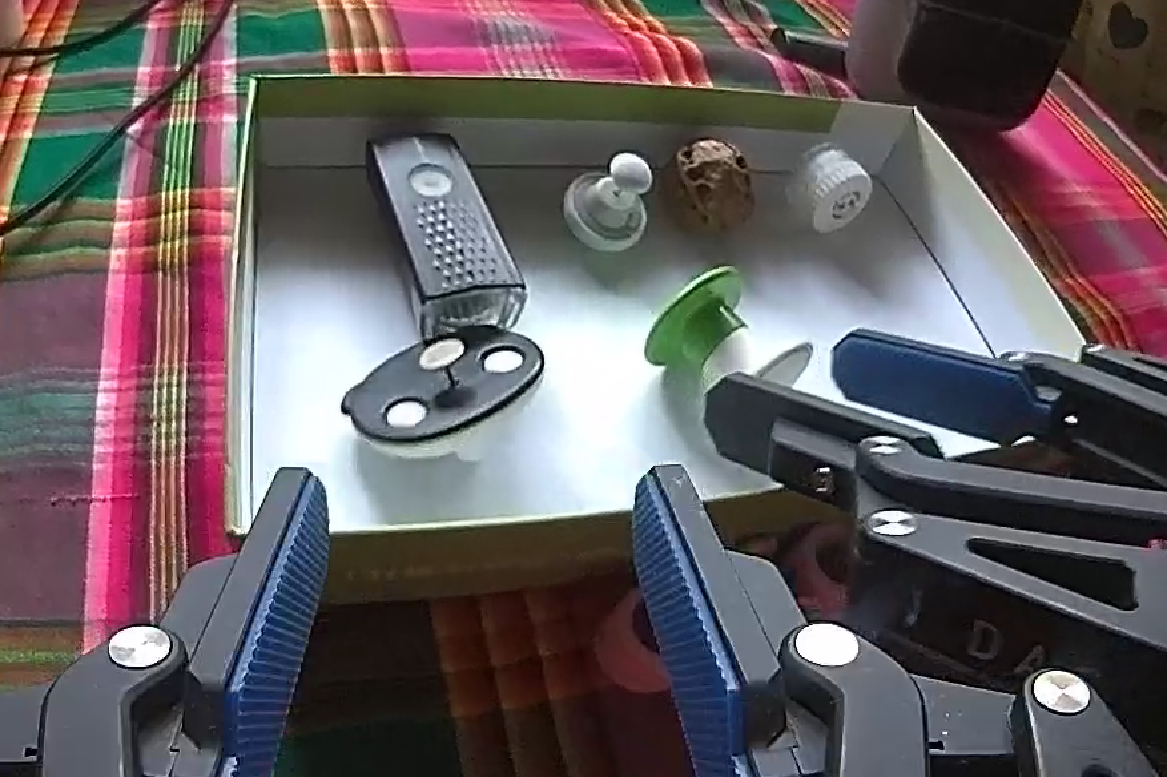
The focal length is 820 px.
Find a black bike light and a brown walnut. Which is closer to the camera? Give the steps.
Black bike light: at (447, 234), depth: about 21.1 cm
Brown walnut: at (713, 181), depth: about 24.4 cm
Depths: 21.1 < 24.4
Closer to the camera: black bike light
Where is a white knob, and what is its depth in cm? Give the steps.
Position in the image: (610, 201)
Endpoints: (565, 195), (645, 207)
Size in pixels = sqrt((645 - 565)^2 + (207 - 195)^2) = 81 px
True size: about 2.4 cm
Depth = focal length * true size / size in pixels = 820 * 2.4 / 81 = 24.3 cm
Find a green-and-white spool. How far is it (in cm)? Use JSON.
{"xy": [696, 317], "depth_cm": 20.2}
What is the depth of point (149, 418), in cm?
18.8
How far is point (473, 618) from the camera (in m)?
0.164
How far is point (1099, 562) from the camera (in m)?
0.081
